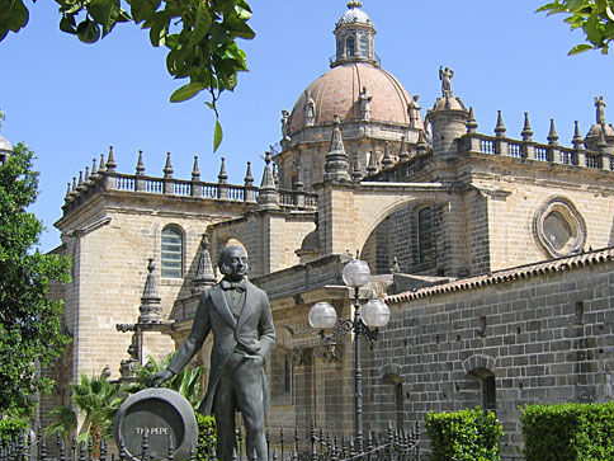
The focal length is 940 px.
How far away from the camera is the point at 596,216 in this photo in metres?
30.7

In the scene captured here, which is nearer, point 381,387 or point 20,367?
point 20,367

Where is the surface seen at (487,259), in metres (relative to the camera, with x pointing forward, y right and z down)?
(27.80, 5.41, 0.87)

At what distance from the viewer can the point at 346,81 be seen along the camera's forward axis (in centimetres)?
4809

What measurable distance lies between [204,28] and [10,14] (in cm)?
92

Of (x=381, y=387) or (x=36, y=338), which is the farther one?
(x=381, y=387)

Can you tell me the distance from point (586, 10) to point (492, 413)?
6776 millimetres

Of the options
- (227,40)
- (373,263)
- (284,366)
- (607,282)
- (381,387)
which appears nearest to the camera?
(227,40)

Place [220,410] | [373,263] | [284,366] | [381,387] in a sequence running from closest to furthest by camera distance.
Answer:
[220,410] < [381,387] < [284,366] < [373,263]

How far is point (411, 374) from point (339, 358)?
102 inches

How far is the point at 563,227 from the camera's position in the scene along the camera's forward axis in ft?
100

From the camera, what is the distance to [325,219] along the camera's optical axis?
2704cm

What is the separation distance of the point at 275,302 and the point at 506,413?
8330mm

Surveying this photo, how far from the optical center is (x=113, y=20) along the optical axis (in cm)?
489

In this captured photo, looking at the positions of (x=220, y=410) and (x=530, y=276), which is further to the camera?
(x=530, y=276)

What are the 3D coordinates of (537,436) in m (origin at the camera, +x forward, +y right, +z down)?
(10.68, 2.67, 2.39)

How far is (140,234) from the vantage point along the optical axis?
37.1 meters

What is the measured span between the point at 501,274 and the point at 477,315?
3.58 feet

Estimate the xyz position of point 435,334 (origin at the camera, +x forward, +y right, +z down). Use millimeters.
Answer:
(20168, 2796, 2259)

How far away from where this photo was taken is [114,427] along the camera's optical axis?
9.06 metres

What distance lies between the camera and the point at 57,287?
4094 centimetres

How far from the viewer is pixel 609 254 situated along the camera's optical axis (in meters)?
16.0

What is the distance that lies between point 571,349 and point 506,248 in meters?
11.8
